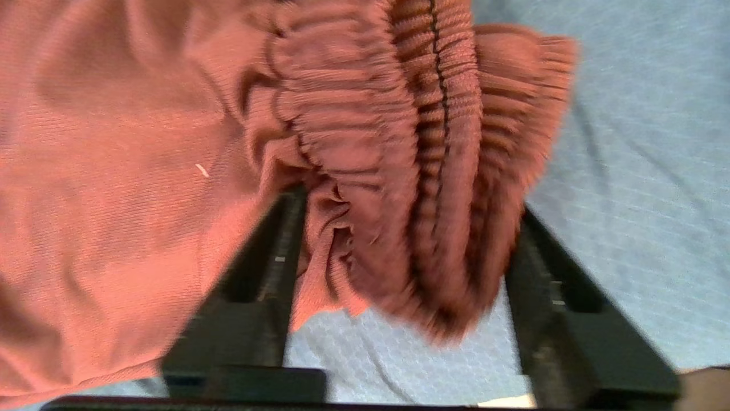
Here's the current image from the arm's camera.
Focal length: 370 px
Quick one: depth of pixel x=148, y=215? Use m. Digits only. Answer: 0.156
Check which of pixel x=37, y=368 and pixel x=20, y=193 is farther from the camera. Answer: pixel x=37, y=368
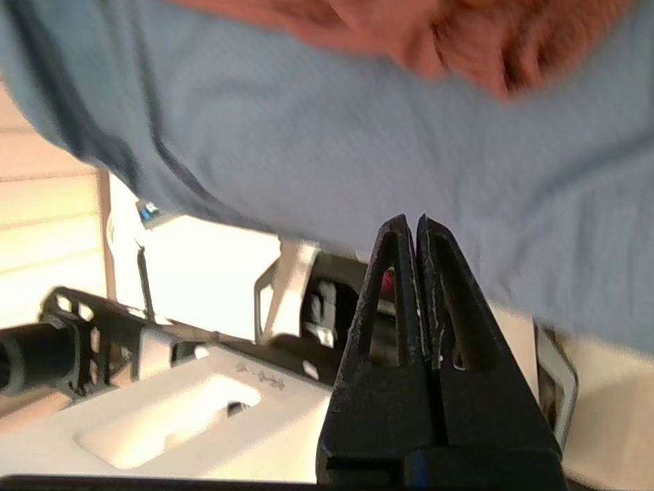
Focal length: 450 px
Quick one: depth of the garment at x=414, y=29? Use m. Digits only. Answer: 0.232
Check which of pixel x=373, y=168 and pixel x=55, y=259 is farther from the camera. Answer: pixel x=55, y=259
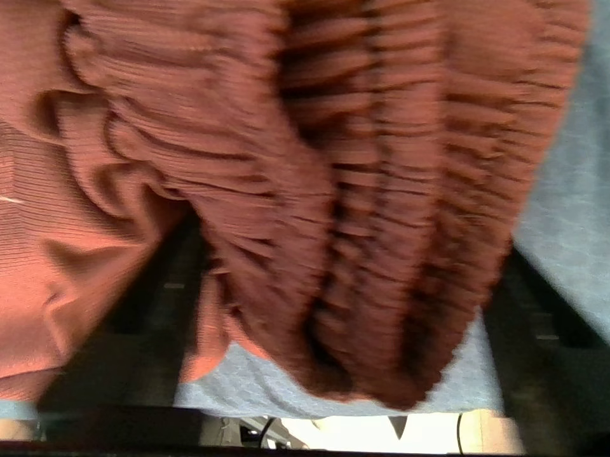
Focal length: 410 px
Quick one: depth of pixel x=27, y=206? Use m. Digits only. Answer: 0.106
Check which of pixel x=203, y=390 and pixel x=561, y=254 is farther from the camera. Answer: pixel x=203, y=390
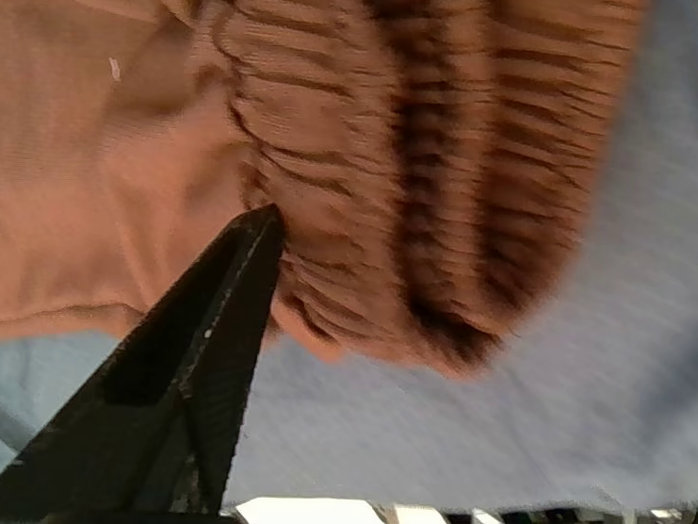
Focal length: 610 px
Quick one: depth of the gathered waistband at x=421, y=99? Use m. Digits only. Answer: 0.114
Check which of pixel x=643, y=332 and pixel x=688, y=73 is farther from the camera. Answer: pixel x=643, y=332
